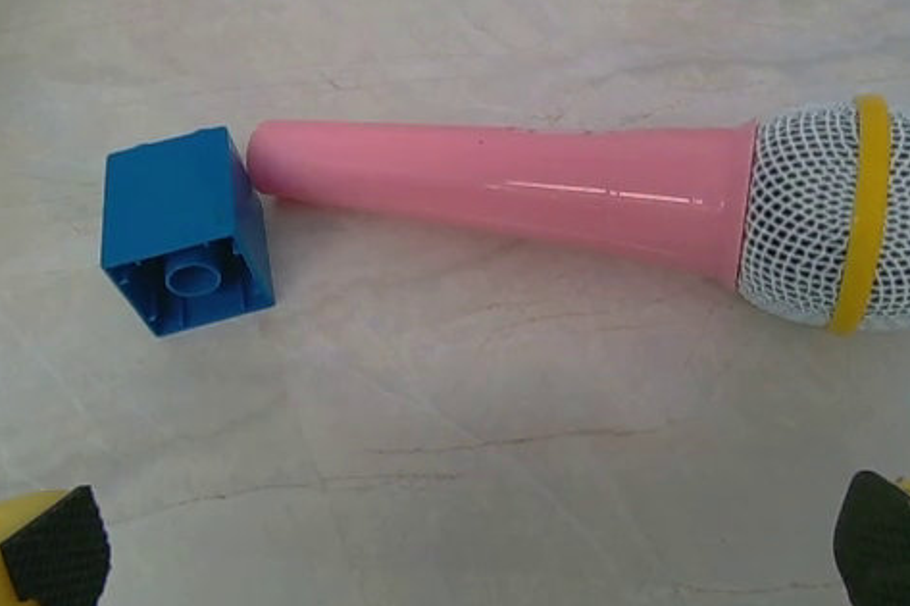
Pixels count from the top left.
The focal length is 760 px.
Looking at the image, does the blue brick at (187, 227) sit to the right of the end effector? no
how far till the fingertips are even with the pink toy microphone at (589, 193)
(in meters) 0.096 m
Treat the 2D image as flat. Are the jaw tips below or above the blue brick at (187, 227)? below
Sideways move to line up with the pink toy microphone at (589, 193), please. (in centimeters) right: 2.8 cm
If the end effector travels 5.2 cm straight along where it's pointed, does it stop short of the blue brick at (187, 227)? yes
